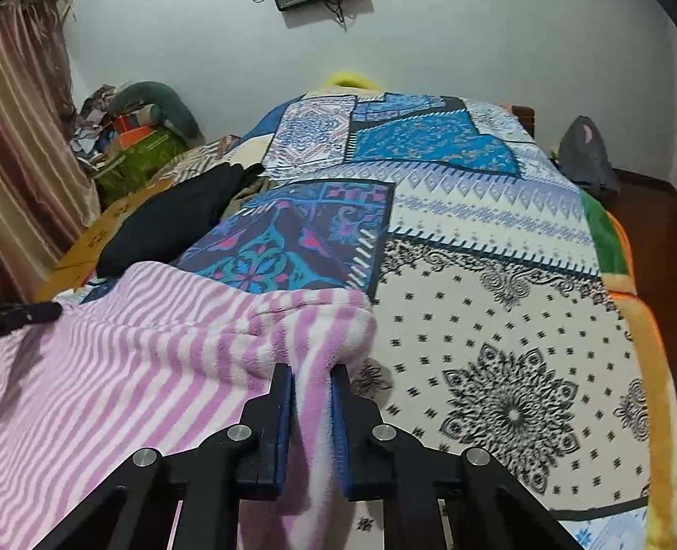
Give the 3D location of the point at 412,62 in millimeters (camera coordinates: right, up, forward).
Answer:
(378, 1020, 1177)

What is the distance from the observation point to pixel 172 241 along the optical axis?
1.179ft

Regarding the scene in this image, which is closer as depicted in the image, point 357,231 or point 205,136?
point 357,231

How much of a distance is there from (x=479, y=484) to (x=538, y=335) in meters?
0.18

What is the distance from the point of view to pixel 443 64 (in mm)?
1149

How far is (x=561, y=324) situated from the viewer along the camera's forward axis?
0.640ft

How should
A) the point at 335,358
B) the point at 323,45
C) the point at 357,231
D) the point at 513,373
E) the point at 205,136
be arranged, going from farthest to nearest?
the point at 205,136 → the point at 323,45 → the point at 357,231 → the point at 513,373 → the point at 335,358

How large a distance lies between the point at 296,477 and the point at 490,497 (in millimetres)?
69

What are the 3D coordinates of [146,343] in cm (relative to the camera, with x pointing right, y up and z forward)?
(-11.3, -3.9, 15.2)

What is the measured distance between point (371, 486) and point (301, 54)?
5.400ft

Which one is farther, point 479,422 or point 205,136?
point 205,136

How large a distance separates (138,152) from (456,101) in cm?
151.7

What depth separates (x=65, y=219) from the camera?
1193 millimetres

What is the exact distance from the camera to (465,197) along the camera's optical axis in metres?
0.29

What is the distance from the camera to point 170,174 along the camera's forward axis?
3.119 ft

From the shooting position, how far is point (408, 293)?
9.12 inches

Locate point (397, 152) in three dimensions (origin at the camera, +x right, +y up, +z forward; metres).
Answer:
(0.080, 0.162, 0.379)

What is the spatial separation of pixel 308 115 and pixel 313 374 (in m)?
0.65

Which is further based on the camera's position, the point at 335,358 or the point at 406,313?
the point at 406,313

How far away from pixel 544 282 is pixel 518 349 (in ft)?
0.26

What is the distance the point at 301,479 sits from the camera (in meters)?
0.09

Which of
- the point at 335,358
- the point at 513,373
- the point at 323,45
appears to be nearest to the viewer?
the point at 335,358

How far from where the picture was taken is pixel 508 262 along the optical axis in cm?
24.5
